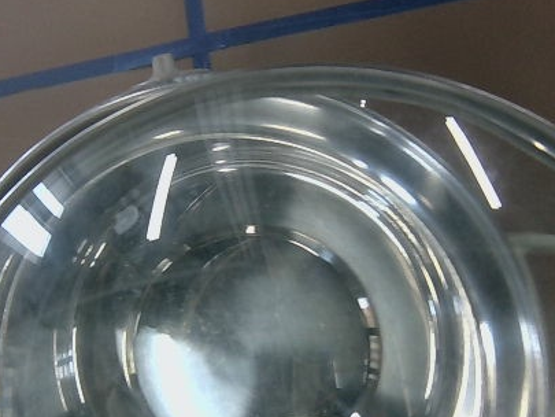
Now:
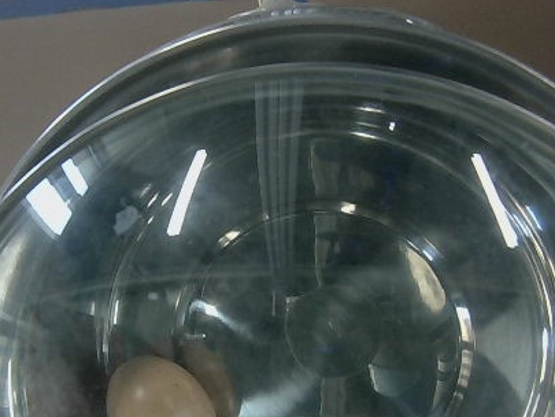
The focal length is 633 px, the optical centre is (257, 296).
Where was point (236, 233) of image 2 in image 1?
[168, 263]
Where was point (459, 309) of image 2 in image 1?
[363, 303]
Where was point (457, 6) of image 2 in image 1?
[333, 52]
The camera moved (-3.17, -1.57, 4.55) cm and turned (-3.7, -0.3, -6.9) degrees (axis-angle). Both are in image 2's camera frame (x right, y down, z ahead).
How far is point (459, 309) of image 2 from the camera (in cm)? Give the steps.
In image 1: (363, 303)
Lens distortion: small
Corrected for the turn = (363, 303) rotated by (3.7, 0.3, 6.9) degrees = (367, 275)
Parallax in x = 367 - 459 = -92 px
Pixels from centre = 367 - 257 = 110 px
Depth = (focal length · move right - pixels from centre · move ahead) / parallax = (633 · (-3.17) - 110 · 4.55) / (-92) = (-2006.61 - 500.5) / (-92) = -2507.11 / (-92) = 27.3 cm
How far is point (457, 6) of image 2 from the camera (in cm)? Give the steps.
In image 1: (333, 52)
Lens distortion: small
Corrected for the turn = (333, 52) rotated by (3.7, 0.3, 6.9) degrees = (371, 15)
Parallax in x = 371 - 457 = -86 px
Pixels from centre = 371 - 257 = 114 px
Depth = (focal length · move right - pixels from centre · move ahead) / parallax = (633 · (-3.17) - 114 · 4.55) / (-86) = (-2006.61 - 518.7) / (-86) = -2525.31 / (-86) = 29.4 cm
